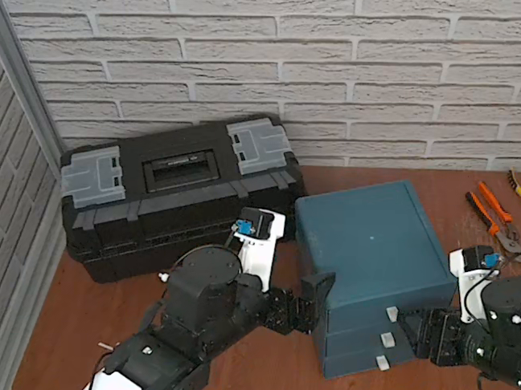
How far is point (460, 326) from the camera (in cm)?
69.1
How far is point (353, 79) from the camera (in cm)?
109.7
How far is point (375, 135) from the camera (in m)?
1.204
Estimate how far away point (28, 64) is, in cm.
105.8
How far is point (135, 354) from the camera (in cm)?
56.5
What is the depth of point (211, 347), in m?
0.610
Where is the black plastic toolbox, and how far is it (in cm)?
(145, 207), 94.2 cm
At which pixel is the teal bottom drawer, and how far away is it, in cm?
(378, 358), 92.3 cm
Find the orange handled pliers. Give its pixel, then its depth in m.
(510, 241), 1.117 m
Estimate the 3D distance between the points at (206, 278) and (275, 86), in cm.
63.2
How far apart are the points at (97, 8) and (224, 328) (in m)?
0.663
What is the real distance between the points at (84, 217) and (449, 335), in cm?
59.4
